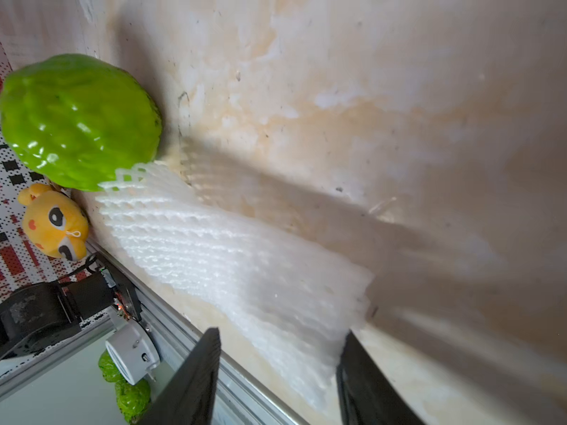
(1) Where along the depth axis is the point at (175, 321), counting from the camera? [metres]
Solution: 0.295 m
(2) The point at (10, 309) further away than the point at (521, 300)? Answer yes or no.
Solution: yes
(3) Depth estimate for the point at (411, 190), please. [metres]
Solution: 0.078 m
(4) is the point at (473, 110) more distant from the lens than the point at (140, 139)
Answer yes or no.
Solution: no
